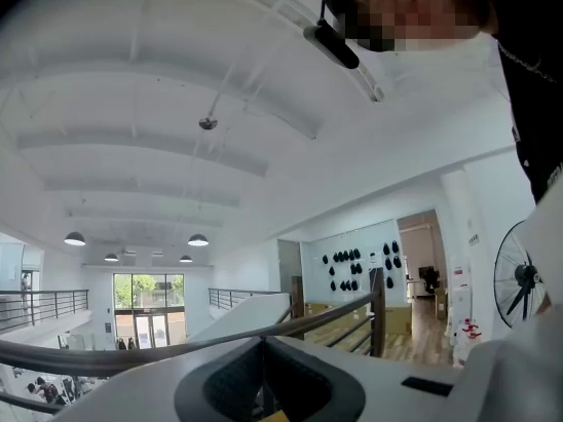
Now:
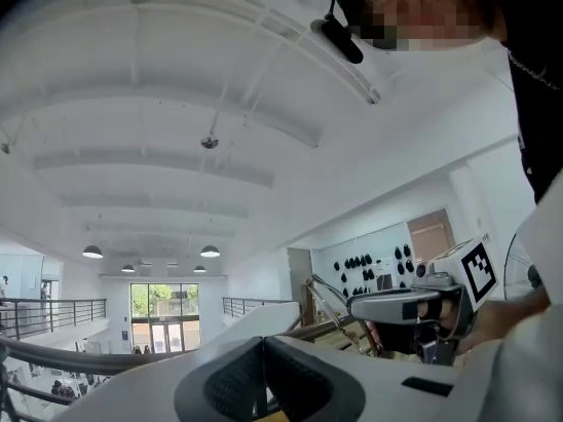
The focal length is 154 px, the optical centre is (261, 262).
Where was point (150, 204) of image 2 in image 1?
[137, 189]
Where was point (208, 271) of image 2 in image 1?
[194, 261]
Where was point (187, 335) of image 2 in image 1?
[172, 326]
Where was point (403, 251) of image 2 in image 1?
[391, 247]
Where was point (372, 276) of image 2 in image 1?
[360, 270]
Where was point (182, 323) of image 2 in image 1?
[167, 315]
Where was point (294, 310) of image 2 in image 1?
[284, 302]
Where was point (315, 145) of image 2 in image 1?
[314, 137]
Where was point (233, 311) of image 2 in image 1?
[220, 302]
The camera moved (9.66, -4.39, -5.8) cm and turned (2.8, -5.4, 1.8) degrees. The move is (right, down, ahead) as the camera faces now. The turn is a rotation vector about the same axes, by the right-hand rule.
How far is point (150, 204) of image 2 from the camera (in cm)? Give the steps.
Match in image 1: (137, 189)
Lens distortion: too large to triangulate
Estimated depth ≈ 338.4 cm
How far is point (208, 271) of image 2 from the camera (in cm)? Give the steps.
Match in image 1: (194, 261)
Lens distortion: small
Without the rotation = (194, 261) rotated by (-2.8, 5.4, -1.8) degrees = (211, 270)
Shift in x = 211 - 208 = 3 px, too small to triangulate
Estimated depth ≈ 635.2 cm
